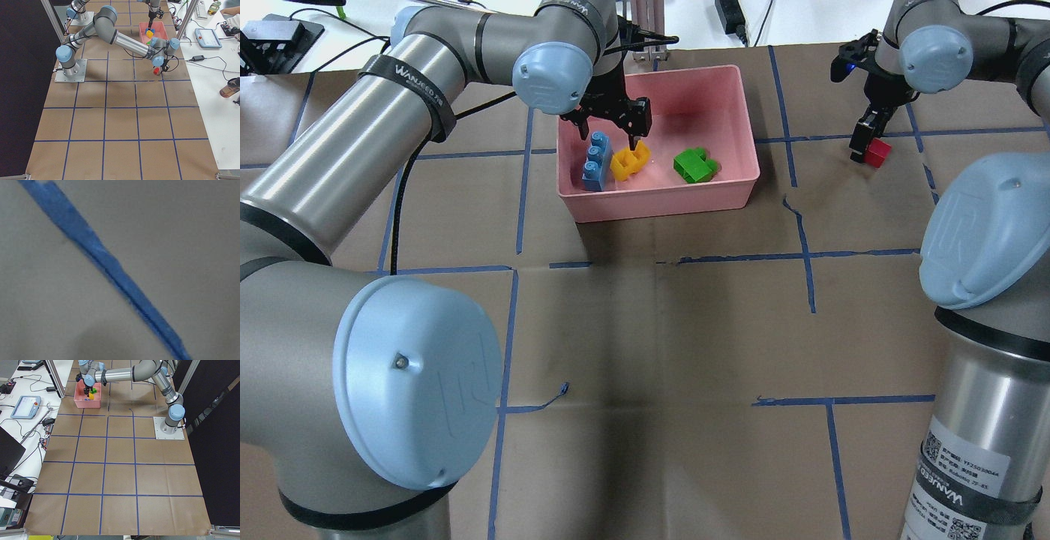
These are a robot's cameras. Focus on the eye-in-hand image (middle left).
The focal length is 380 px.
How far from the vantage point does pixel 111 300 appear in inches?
5.71

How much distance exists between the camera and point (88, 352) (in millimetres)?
150

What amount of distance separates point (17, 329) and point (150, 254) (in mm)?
60

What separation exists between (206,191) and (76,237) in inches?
1.90

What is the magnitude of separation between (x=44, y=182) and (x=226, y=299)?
0.078m

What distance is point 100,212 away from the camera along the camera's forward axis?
0.456ft

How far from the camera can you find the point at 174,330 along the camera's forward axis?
0.146 meters

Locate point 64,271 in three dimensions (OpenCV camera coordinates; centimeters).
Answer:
(-2.1, 0.1, 14.4)

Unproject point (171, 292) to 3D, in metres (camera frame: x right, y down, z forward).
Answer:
(0.019, 0.008, 0.143)

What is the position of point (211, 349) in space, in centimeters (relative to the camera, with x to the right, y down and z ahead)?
(3.5, 3.0, 14.6)

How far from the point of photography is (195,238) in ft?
0.456

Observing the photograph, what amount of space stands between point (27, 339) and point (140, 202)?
0.069m

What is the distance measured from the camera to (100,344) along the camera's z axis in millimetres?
149

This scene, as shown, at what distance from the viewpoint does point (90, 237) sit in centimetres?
14.1

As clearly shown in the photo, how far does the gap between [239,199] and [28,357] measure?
0.326 feet

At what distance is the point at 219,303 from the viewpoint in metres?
0.143

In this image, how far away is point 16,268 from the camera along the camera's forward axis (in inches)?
5.71

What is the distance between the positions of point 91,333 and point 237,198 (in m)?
0.072
